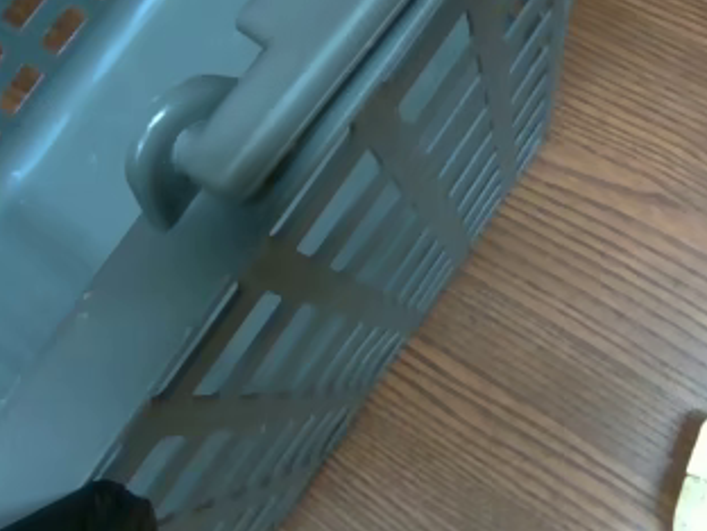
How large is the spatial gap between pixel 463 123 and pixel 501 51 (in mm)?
23

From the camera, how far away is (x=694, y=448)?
30.2 centimetres

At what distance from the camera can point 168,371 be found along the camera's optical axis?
0.411 feet

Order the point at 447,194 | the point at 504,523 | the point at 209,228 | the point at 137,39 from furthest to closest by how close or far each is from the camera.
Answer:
the point at 137,39 > the point at 504,523 > the point at 447,194 > the point at 209,228

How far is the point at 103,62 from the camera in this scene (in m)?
0.422

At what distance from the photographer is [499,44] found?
196mm

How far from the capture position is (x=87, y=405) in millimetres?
127

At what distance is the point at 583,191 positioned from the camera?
0.354 meters

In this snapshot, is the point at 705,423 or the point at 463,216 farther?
the point at 705,423

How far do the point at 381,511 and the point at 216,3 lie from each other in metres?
0.276

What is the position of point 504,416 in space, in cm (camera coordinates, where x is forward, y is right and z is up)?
(34.5, 7.2, -7.2)

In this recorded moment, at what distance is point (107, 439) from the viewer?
0.125 metres

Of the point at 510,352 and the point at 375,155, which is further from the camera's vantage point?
the point at 510,352

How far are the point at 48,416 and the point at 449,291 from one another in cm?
25.6

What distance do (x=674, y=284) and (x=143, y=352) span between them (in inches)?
10.90

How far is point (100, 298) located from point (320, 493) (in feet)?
0.854

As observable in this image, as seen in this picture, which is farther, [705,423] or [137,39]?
[137,39]

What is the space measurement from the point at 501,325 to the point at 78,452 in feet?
0.839

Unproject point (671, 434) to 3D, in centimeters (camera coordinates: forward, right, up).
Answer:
(32.0, 14.6, -7.8)

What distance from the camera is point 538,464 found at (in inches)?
13.24

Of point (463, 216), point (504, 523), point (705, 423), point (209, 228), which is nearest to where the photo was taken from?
point (209, 228)

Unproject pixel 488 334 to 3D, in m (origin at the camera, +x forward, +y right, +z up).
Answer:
(0.355, 0.066, -0.034)

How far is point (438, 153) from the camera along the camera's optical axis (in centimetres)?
20.3
